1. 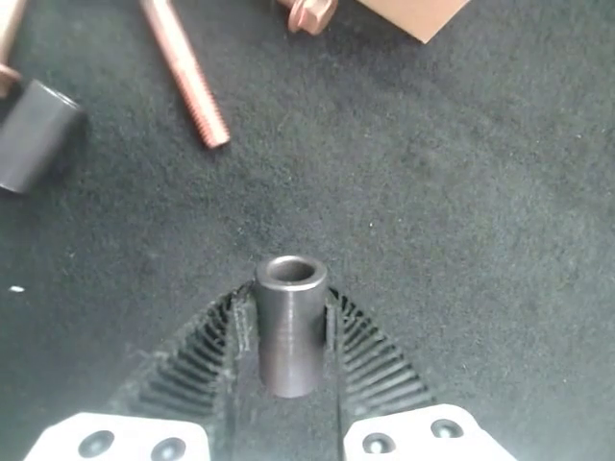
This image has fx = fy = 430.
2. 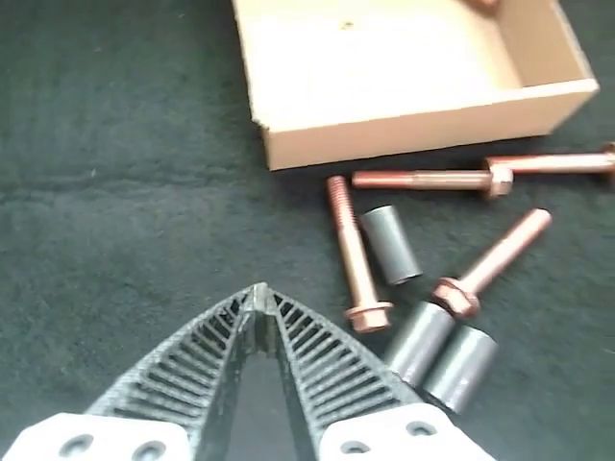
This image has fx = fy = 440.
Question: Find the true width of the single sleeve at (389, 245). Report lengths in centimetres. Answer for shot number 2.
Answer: 1.7 centimeters

